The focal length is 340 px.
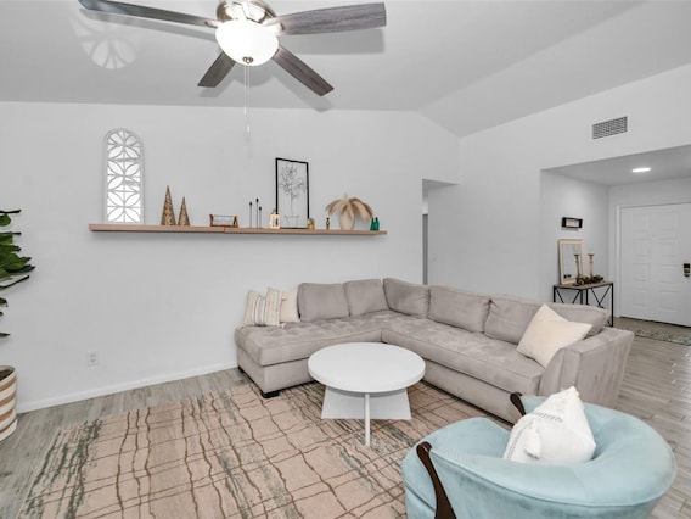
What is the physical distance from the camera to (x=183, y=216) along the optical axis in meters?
3.11

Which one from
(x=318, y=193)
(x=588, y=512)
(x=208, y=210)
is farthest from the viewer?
(x=318, y=193)

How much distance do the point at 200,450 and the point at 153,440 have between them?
0.37 m

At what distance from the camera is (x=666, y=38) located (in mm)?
2991

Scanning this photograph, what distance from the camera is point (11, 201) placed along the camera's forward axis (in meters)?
2.61

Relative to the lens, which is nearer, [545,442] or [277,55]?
[545,442]

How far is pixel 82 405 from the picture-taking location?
2758mm

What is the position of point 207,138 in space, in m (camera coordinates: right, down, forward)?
(-1.38, -1.21, 3.34)

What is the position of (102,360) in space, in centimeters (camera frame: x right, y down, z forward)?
(-214, 88, 293)

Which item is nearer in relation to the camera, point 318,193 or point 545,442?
point 545,442

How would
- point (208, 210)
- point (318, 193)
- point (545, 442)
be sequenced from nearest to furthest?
point (545, 442)
point (208, 210)
point (318, 193)

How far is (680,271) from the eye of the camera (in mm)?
5252

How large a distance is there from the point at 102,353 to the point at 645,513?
3566 millimetres

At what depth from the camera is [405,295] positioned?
3.99 metres

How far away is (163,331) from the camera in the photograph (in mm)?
3188

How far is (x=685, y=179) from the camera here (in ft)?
17.1

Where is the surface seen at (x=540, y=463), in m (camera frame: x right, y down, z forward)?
(0.57, 0.59, 0.99)

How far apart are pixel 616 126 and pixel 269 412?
4592 mm

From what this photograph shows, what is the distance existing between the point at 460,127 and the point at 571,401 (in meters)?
4.63

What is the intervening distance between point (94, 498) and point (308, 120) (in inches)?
146

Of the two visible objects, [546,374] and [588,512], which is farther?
[546,374]

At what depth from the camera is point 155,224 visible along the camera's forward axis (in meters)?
3.10

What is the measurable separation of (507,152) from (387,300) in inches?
107
